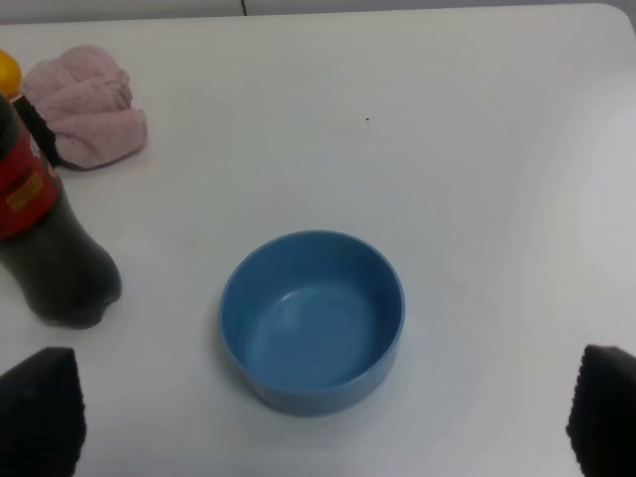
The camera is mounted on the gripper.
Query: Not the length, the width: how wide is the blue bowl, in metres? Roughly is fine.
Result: about 0.11 metres
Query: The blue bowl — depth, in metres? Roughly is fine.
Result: about 0.41 metres
